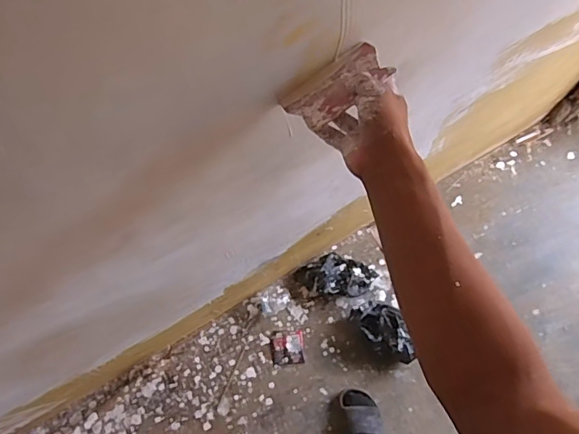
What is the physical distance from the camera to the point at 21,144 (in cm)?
47.9

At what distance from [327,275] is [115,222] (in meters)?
0.808

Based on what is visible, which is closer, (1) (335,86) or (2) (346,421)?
(1) (335,86)

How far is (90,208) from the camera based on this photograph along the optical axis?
593 mm

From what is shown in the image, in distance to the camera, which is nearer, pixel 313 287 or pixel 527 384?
pixel 527 384

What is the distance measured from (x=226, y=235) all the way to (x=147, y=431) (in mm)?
678

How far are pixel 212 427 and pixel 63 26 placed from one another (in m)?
1.090

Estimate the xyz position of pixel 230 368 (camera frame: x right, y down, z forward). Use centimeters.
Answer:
(-16.2, 41.5, 132.1)

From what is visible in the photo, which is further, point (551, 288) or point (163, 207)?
point (551, 288)

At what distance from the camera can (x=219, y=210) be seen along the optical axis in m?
0.804

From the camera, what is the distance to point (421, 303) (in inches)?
16.62

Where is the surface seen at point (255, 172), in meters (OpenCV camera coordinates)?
(-0.053, -0.070, 0.748)

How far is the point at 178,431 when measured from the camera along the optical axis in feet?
4.131

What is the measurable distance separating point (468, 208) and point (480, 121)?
0.269 metres

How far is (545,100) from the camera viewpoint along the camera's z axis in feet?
4.743

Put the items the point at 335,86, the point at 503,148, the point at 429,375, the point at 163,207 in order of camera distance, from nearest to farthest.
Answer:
1. the point at 429,375
2. the point at 335,86
3. the point at 163,207
4. the point at 503,148

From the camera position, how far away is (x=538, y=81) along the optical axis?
1388mm

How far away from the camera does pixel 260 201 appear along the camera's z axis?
85.2 cm

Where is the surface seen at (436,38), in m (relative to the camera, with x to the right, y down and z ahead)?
(0.213, -0.259, 0.698)

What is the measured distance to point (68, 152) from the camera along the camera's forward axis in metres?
0.517

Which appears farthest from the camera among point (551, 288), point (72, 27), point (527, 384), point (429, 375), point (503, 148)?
point (503, 148)

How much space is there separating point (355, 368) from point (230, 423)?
0.366m

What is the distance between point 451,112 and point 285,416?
0.868 m
